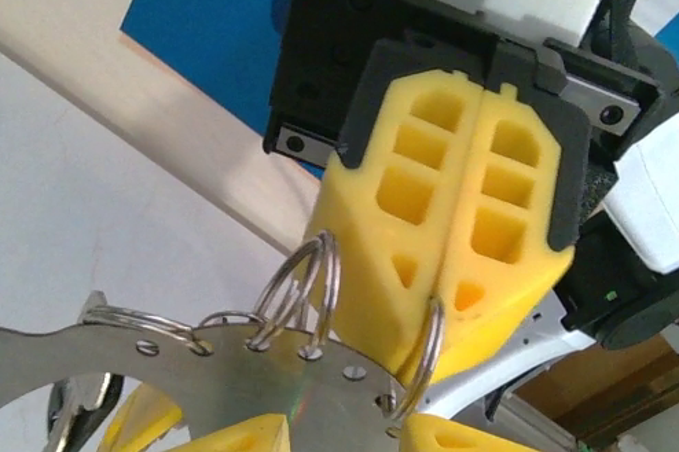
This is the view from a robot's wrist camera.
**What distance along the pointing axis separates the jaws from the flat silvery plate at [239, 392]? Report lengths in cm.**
1 centimeter

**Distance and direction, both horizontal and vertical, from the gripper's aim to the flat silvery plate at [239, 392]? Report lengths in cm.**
2 centimeters left; 0 centimeters up

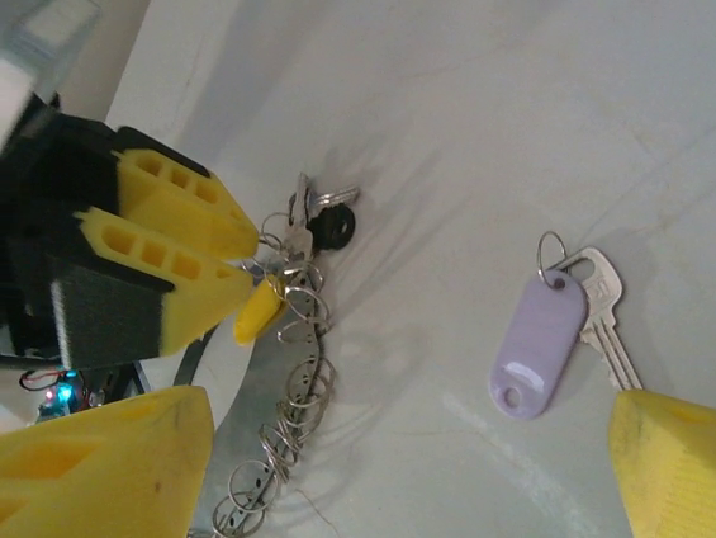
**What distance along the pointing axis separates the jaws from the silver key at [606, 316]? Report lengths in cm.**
5 centimeters

